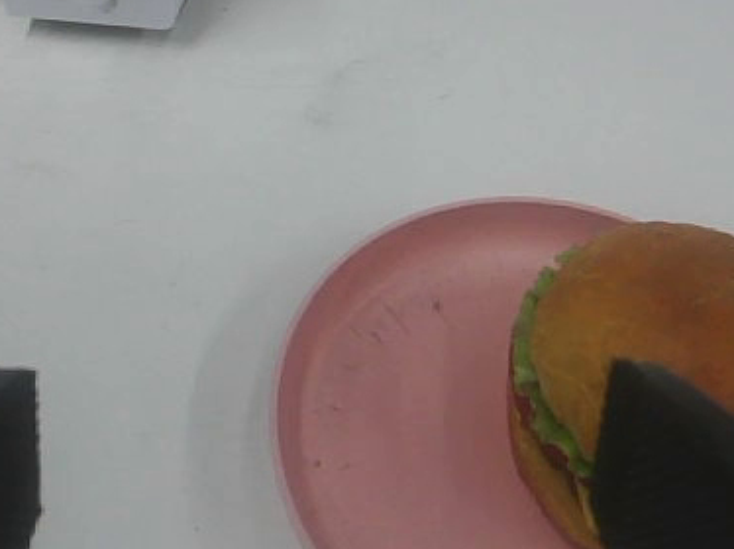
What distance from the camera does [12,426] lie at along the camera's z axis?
10.8 centimetres

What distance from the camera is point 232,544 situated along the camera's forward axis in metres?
0.38

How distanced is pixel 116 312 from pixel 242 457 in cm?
9.0

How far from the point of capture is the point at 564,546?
1.232 feet

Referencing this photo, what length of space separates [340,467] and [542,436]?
3.30 inches

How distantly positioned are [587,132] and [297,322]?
0.20m

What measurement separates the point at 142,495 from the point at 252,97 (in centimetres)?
22.3

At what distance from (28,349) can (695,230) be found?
10.70 inches

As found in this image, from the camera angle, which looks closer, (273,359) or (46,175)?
(273,359)

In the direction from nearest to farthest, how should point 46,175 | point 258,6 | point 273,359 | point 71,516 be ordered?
point 71,516, point 273,359, point 46,175, point 258,6

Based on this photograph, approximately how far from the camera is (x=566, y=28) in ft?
1.83

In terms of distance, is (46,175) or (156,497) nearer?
(156,497)

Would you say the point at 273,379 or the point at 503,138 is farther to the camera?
the point at 503,138

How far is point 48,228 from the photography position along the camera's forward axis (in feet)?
1.50

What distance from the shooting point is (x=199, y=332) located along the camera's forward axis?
427 mm

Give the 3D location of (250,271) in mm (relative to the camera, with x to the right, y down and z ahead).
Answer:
(-54, -1, 448)

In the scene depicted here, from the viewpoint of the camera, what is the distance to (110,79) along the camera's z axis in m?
0.52

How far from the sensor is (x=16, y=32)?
536 millimetres

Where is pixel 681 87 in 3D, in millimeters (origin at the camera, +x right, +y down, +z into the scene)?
(170, -102, 534)

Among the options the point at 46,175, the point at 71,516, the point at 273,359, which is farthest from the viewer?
the point at 46,175

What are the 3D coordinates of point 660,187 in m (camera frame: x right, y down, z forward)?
(0.144, -0.044, 0.490)

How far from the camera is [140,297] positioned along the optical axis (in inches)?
17.18

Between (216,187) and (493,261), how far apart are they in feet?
0.46
